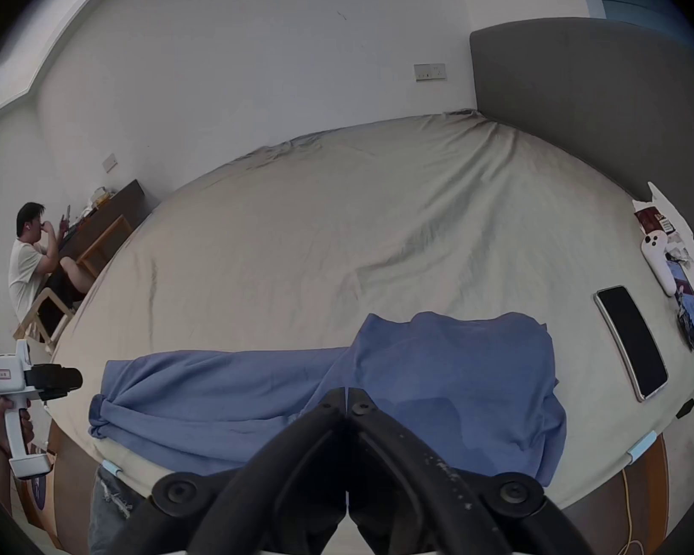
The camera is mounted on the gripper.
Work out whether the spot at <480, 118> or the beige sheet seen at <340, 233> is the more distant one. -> The spot at <480, 118>.
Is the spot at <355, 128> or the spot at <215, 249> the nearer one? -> The spot at <215, 249>.
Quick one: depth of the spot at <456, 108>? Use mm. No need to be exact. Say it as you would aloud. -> One thousand sixty-five millimetres.
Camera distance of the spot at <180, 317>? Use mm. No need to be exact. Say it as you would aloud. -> Three hundred fifty-four millimetres.
